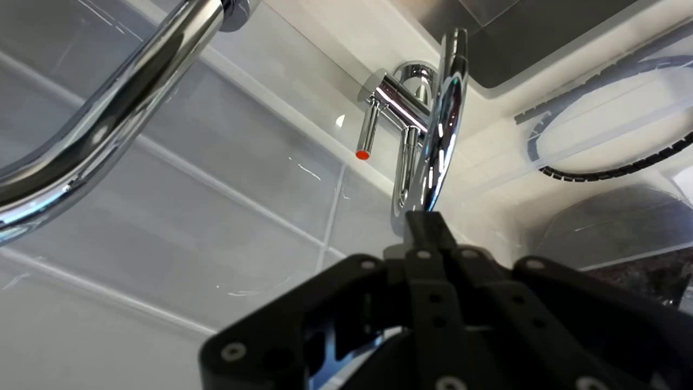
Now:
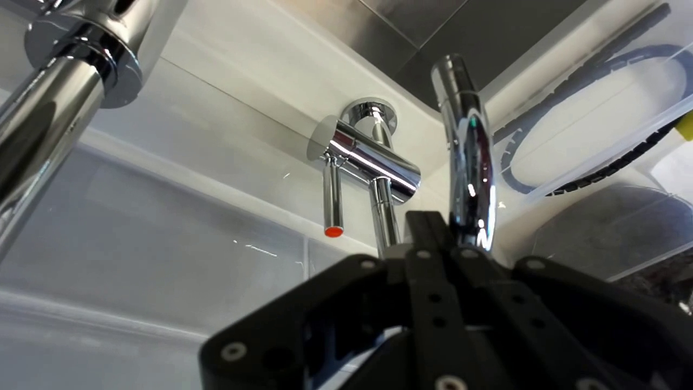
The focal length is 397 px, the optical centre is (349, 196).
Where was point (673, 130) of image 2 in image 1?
out of view
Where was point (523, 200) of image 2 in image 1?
[544, 179]
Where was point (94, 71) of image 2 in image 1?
[219, 4]
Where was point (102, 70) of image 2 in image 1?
[225, 2]
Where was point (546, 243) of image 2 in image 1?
[561, 225]
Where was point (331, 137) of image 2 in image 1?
[377, 85]
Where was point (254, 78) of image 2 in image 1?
[330, 29]
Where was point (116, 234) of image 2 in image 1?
[213, 122]
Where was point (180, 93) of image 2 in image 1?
[271, 31]
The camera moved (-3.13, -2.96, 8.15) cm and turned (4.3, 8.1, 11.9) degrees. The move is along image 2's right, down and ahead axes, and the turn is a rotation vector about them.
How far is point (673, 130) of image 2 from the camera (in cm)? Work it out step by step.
In image 1: out of view, so can't triangulate
Depth ~ 41.1 cm
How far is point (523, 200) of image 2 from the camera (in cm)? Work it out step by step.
In image 1: (544, 179)
Lens distortion: small
Without the rotation = (544, 179) rotated by (-4.3, -8.1, -11.9) degrees = (474, 177)
Shift in x = 474 - 523 = -49 px
Pixels from centre = 474 - 349 = 125 px
Depth = (focal length * move right - pixels from centre * move ahead) / shift = (397 * (-3.13) - 125 * 8.15) / (-49) = (-1242.61 - 1018.75) / (-49) = -2261.36 / (-49) = 46.2 cm
